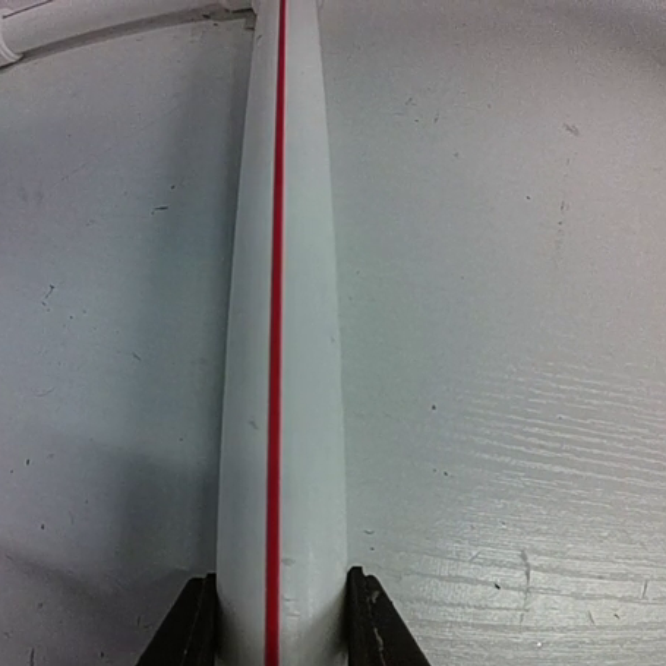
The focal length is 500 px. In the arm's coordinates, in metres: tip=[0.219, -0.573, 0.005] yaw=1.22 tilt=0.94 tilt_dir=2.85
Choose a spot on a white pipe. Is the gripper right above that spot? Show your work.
White pipe: at (311, 567)
Going straight down, the gripper lands at: (289, 594)
Error right in the picture ≈ 0.004 m
Error up in the picture ≈ 0.006 m
Picture right, in the arm's axes = (cos(yaw), sin(yaw)) = (cos(1.22), sin(1.22)) = (0.344, 0.939)
Picture up, in the arm's axes = (-sin(yaw), cos(yaw)) = (-0.939, 0.344)
Move = error right · picture right + error up · picture up = 0.004 · (0.344, 0.939) + 0.006 · (-0.939, 0.344) = (-0.004, 0.006) m
Target = tip + move = (0.219, -0.573) + (-0.004, 0.006) = (0.215, -0.567) m
Distance to move = √((-0.004)² + 0.006²) = 0.007 m
Lined up (within 0.02 m)? 0.007 < 0.02, so yes
